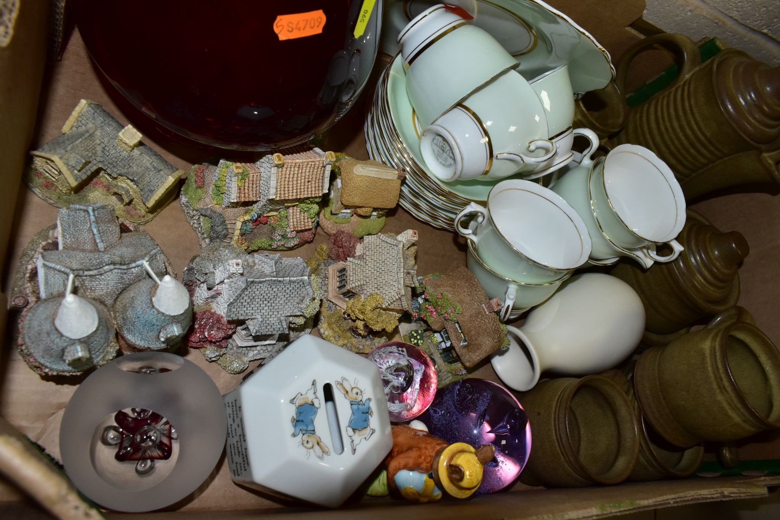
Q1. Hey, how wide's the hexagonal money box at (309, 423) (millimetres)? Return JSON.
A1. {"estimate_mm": 104}

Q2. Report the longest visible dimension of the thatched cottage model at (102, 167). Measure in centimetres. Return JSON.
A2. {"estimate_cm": 10.3}

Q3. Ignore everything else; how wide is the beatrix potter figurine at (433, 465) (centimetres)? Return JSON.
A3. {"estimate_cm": 4.5}

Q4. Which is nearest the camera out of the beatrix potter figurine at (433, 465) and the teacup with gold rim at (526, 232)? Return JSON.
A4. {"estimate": "beatrix potter figurine"}

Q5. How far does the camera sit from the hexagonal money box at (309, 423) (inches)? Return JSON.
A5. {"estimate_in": 18.1}

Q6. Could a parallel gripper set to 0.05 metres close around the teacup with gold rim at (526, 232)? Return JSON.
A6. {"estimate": false}

